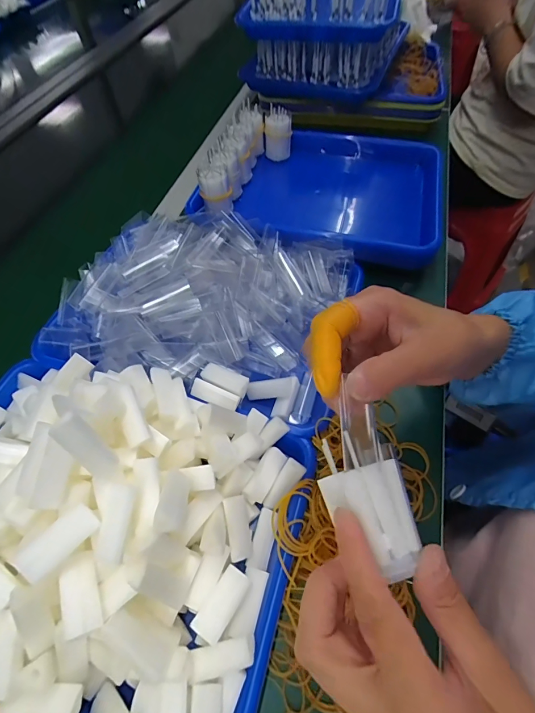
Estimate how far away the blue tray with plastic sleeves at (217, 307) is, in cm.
40.8
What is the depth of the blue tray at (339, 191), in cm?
53.8
